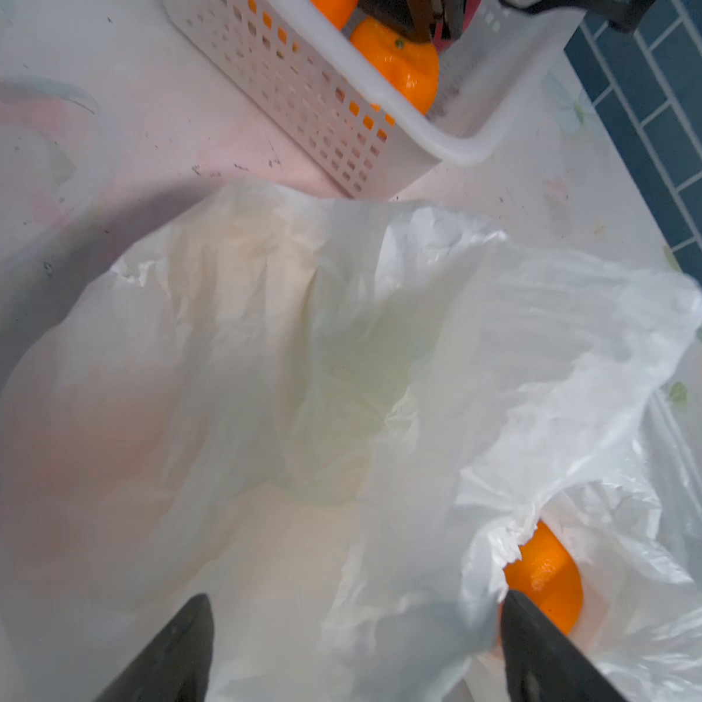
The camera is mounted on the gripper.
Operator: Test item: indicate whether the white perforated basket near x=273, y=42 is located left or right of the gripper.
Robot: Left, no doubt.
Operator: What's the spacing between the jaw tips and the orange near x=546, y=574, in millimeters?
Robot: 167 mm in a straight line.
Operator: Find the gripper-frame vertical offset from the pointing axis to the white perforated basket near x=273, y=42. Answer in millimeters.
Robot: Go 146 mm up.
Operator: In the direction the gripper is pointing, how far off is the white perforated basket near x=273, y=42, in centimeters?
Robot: Roughly 21.9 cm ahead of the tips.
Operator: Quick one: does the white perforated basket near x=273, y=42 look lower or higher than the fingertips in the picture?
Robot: The white perforated basket near x=273, y=42 is higher in the picture.
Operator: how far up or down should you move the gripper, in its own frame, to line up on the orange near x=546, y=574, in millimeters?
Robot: The gripper should go 99 mm down.
